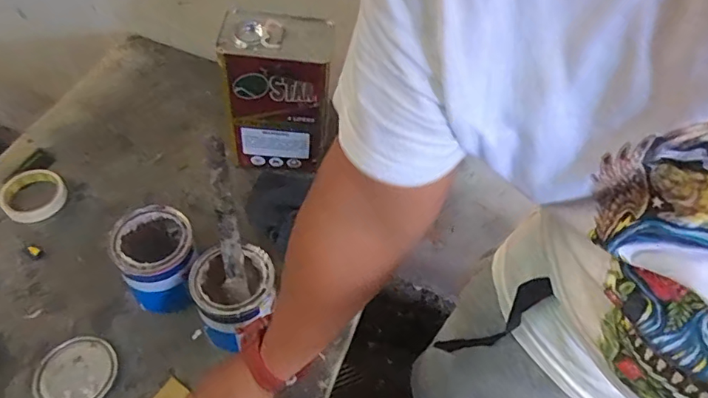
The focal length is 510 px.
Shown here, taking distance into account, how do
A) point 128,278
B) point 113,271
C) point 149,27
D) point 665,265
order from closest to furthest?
point 665,265 < point 128,278 < point 113,271 < point 149,27

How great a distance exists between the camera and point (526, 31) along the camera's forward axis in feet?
0.77

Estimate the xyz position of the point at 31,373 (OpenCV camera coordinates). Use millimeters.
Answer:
(-414, 224, 654)

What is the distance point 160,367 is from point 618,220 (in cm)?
61.3

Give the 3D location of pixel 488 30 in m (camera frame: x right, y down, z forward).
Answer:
(0.062, -0.078, 0.236)

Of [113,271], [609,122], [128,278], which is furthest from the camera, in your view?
[113,271]

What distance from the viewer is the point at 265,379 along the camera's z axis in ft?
1.68

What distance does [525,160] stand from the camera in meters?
0.29

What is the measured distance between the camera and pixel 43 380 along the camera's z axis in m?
0.65

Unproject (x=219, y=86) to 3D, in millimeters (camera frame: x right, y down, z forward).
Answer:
(-276, -229, 1041)

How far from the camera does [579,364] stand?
1.561ft

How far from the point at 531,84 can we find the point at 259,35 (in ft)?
1.89

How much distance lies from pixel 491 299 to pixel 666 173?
1.128 feet

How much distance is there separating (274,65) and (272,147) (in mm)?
173

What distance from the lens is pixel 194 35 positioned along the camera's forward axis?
1425 mm

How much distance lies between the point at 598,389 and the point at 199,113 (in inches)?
31.98

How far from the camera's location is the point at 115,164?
88.1 centimetres

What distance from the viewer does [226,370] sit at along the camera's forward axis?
1.883 ft

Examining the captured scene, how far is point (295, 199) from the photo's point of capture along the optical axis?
851 mm

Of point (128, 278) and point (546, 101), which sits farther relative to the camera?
point (128, 278)

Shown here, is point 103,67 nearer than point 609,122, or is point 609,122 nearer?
point 609,122

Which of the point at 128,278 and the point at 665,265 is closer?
the point at 665,265

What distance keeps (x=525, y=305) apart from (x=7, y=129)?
6.417ft
